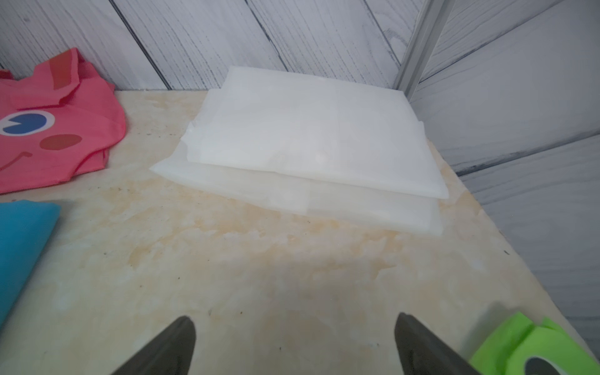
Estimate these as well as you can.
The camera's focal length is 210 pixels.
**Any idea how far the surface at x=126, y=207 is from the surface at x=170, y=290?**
~9.8 cm

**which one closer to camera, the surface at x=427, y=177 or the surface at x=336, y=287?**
The surface at x=336, y=287

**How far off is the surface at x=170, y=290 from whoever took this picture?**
~16.4 cm

